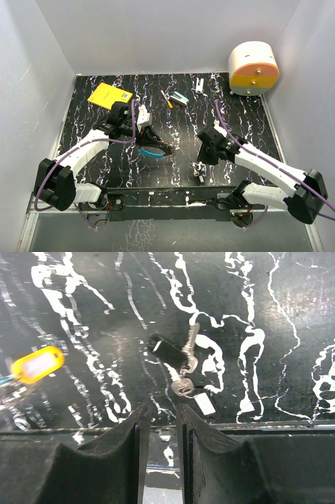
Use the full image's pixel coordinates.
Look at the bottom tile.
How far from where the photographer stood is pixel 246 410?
0.227 m

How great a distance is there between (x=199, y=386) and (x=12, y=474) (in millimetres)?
205

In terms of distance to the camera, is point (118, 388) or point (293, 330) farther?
point (118, 388)

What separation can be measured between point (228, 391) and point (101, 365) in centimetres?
15.1

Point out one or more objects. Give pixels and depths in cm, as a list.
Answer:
- keys (183,370): 22.1 cm

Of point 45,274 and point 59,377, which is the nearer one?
point 45,274

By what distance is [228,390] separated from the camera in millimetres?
220

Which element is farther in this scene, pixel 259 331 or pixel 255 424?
pixel 255 424

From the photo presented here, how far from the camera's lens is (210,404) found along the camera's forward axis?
0.232 metres

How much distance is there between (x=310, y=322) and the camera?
0.168 metres

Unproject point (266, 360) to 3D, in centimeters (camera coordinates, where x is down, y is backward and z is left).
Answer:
(-1.9, -19.3, -9.3)

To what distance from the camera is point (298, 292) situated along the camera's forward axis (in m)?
0.160

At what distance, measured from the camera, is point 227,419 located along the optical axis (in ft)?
0.787

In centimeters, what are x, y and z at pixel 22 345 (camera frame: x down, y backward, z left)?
(-4.5, -26.6, 19.0)

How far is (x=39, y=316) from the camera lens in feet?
0.772

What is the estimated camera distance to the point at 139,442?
4.03 inches

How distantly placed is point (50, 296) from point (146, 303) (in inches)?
4.33

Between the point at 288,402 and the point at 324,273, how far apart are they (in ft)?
0.386
